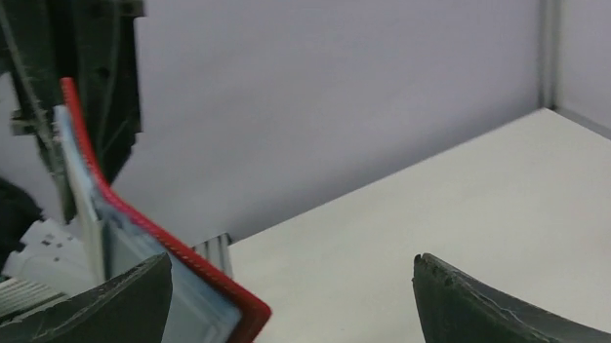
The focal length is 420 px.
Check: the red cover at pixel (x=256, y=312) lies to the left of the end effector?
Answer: Yes
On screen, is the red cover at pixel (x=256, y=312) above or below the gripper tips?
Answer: Below
